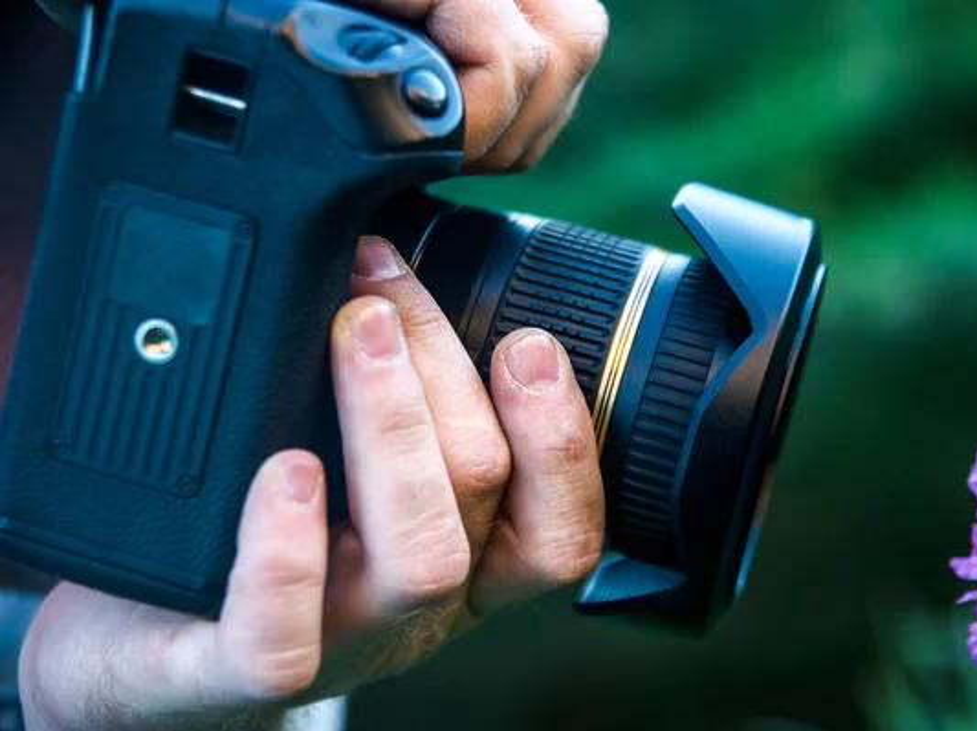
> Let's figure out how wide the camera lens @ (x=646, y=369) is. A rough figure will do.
roughly 0.06 metres
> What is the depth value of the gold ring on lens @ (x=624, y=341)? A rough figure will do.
roughly 0.57 metres
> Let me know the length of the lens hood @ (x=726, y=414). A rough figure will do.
roughly 0.10 metres
